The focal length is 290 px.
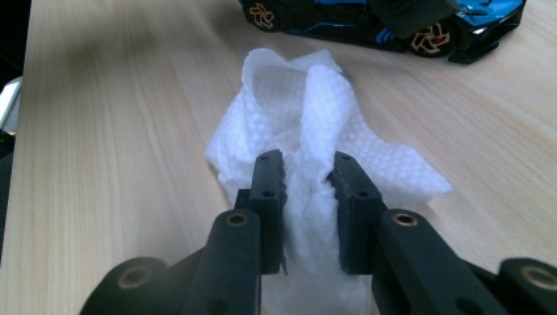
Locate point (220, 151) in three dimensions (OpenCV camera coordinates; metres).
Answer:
(-0.023, -0.002, 0.113)

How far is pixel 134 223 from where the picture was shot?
0.419ft

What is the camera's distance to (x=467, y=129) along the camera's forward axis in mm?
116

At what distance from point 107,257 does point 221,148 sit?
7.0cm

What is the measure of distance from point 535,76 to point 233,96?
13.9 centimetres

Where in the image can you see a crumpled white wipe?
(315, 118)

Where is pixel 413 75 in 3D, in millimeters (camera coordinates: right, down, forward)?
(65, -39, 136)

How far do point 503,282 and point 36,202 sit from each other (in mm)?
192

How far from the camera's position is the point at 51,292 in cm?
11.9

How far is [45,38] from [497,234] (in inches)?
13.10

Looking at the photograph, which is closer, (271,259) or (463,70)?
(271,259)

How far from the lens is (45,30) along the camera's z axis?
0.815 feet

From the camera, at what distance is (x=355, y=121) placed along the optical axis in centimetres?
10.7

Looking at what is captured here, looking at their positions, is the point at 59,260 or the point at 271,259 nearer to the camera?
the point at 271,259

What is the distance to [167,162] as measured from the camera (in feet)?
0.465

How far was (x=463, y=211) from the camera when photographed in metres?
0.101

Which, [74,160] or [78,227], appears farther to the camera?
[74,160]

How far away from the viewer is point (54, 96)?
0.636 feet
